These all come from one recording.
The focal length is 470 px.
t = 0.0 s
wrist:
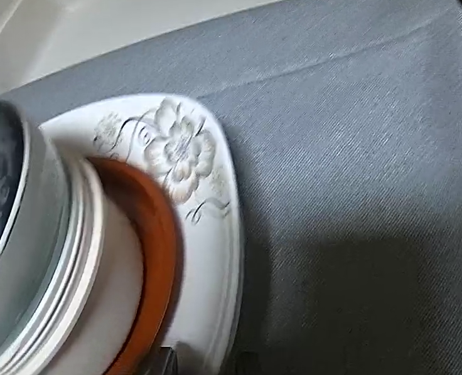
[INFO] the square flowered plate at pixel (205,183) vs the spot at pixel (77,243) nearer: The spot at pixel (77,243).
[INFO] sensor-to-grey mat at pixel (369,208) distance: 0.198m.
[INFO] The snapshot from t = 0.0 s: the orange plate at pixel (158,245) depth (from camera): 0.181m.
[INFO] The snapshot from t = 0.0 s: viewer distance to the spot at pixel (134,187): 0.187m.
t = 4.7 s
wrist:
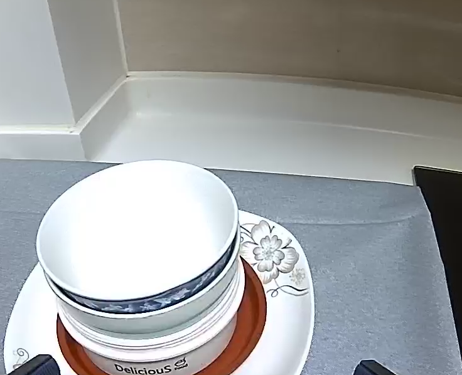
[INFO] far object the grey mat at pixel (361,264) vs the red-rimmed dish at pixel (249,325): The grey mat.
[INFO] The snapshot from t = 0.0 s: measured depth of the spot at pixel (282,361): 0.176m.
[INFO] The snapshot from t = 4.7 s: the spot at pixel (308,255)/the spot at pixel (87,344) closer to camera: The spot at pixel (87,344).
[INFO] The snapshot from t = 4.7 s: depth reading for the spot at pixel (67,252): 0.263m.
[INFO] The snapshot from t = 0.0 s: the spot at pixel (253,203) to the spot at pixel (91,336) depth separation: 0.072m.
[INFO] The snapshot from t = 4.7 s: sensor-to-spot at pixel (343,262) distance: 0.387m.
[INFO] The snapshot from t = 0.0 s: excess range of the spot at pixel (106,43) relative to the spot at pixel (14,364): 0.240m.
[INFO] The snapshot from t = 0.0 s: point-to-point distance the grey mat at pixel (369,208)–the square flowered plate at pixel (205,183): 0.072m.
